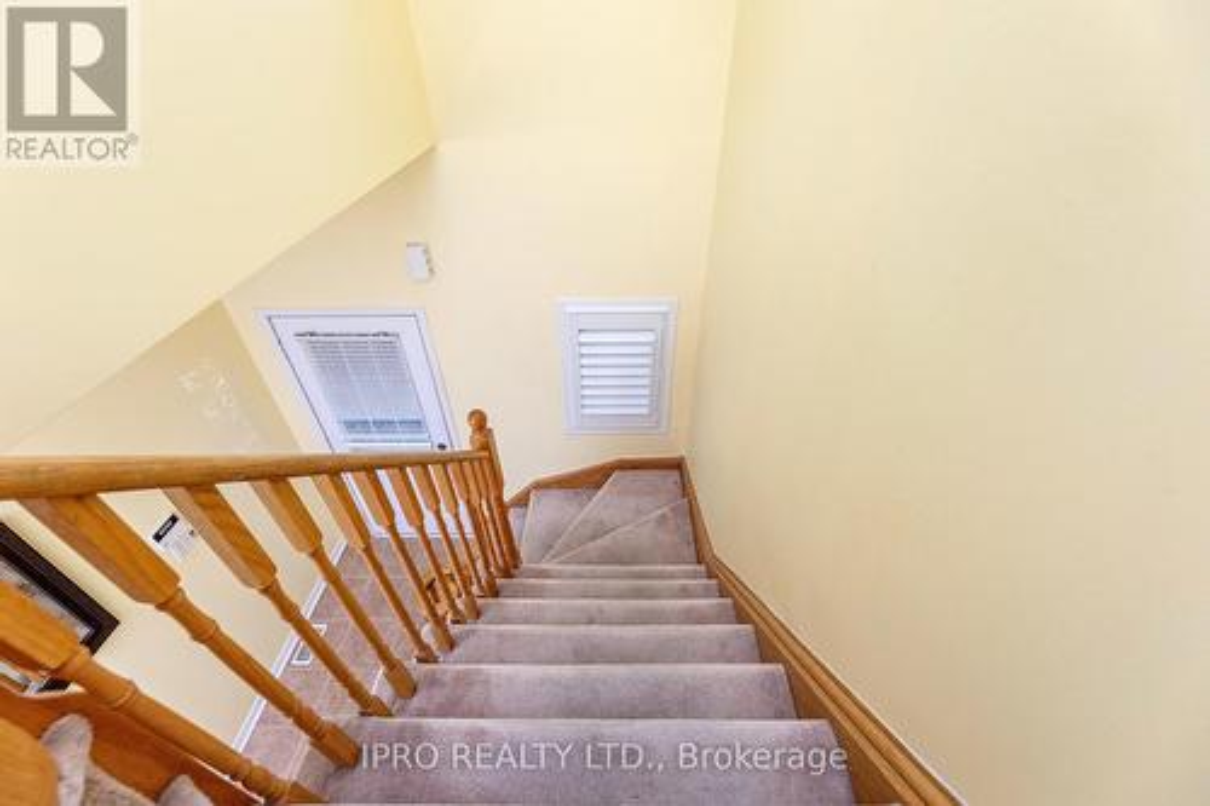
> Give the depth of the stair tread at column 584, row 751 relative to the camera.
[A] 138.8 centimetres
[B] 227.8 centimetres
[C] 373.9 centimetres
A
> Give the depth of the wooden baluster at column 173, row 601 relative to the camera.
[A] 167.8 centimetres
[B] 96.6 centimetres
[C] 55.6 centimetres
B
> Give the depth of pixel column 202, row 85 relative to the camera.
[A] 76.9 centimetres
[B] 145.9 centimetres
B
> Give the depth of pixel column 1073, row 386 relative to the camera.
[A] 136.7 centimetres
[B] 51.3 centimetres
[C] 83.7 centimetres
C
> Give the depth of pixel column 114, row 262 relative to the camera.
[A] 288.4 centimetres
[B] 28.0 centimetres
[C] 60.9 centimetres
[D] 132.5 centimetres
D
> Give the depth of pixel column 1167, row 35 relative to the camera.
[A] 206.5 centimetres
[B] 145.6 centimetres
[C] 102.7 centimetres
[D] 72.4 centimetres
D
